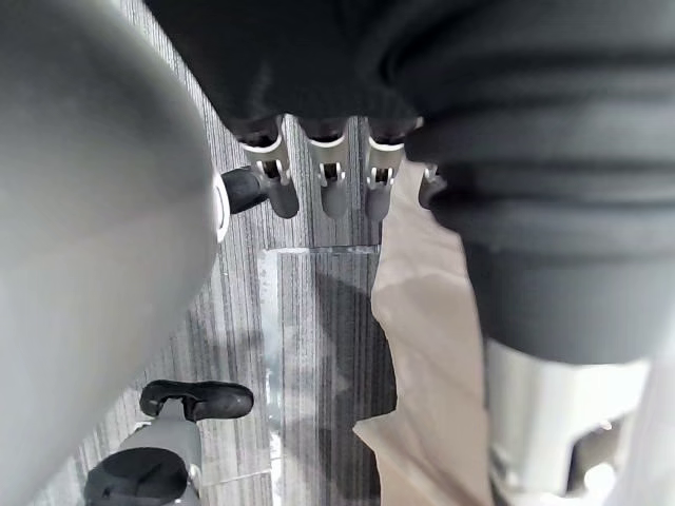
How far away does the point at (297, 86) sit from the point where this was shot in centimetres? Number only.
7.0

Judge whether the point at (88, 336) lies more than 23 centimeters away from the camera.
no

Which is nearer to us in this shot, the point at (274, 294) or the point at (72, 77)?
point at (72, 77)

